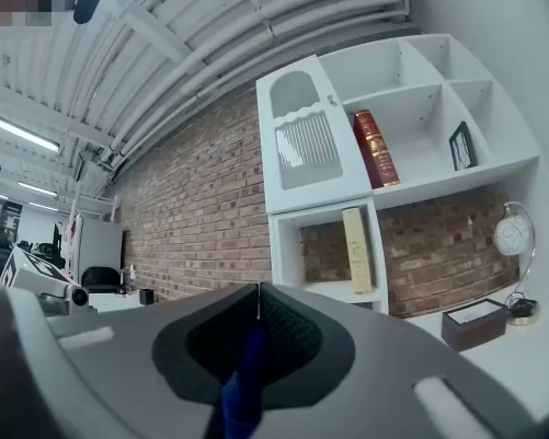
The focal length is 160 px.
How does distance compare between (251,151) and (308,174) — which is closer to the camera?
(308,174)

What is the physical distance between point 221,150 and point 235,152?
0.147 meters

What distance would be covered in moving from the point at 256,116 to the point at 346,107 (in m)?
0.767

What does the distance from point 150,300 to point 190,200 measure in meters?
0.950

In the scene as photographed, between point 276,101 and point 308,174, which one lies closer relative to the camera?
point 308,174

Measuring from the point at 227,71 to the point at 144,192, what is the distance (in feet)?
5.427

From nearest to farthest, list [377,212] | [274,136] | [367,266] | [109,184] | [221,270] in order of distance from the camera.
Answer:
[367,266] < [274,136] < [377,212] < [221,270] < [109,184]

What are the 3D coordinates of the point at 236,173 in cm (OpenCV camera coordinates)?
(-25.2, -30.4, 104.5)

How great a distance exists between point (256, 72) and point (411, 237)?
161.0 cm

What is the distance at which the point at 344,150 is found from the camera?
44.2cm

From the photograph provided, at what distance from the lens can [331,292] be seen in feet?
1.560

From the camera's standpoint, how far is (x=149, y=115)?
1.359 m

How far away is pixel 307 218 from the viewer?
0.534m

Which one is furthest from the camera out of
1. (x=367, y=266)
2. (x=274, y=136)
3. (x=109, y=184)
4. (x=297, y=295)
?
(x=109, y=184)

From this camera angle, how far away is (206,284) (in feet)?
3.320

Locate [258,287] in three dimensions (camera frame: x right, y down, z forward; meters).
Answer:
(-0.010, 0.045, 0.107)

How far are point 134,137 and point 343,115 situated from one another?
93.34 inches

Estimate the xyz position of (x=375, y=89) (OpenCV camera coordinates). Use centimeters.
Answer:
(53.2, -65.0, 64.0)

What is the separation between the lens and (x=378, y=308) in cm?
41.2

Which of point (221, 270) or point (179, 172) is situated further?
point (179, 172)

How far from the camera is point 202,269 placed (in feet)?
3.436

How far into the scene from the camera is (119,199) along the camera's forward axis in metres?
2.113

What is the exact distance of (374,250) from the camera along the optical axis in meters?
0.403
